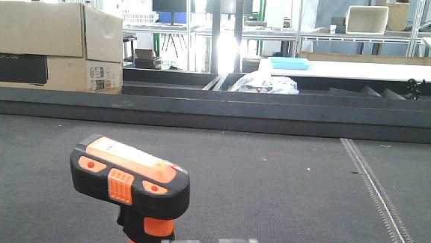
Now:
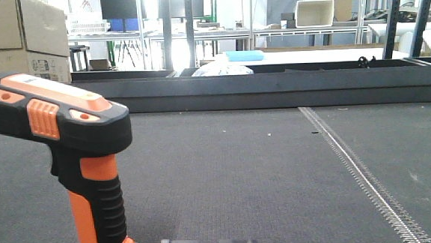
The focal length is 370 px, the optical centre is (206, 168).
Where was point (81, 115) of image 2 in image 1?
[152, 186]
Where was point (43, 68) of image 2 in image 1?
[99, 75]
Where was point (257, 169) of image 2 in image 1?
[294, 209]
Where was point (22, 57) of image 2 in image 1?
[82, 65]
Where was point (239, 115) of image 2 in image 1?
[280, 141]
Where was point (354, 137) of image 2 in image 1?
[393, 182]
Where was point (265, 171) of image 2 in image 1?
[301, 213]
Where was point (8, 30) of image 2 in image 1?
[72, 39]
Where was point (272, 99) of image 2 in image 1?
[315, 127]
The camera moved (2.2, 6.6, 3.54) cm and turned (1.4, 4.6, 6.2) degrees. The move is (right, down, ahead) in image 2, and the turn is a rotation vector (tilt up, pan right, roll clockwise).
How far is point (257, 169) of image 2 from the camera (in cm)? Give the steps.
Match in image 1: (294, 209)
Lens distortion: small
Without the rotation = (294, 209) rotated by (-1.4, -4.6, -6.2) degrees = (268, 209)
Parallax in y = 209 − 169 = 40 px
Pixels from centre = 209 − 168 = 41 px
Depth = (focal length × move down − pixels from centre × move ahead) / parallax = (370 × 6.6 − 41 × 3.54) / 40 = (2442 − 145.14) / 40 = 2296.86 / 40 = 57.4 cm
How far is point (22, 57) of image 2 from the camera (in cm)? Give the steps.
Match in image 1: (82, 65)
Lens distortion: small
Without the rotation = (82, 65) rotated by (-1.4, -4.6, -6.2) degrees = (39, 87)
Parallax in y = 87 − 57 = 30 px
Pixels from centre = 87 − 168 = -81 px
Depth = (focal length × move down − pixels from centre × move ahead) / parallax = (370 × 6.6 − (-81) × 3.54) / 30 = (2442 − (-286.74)) / 30 = 2728.74 / 30 = 91.0 cm
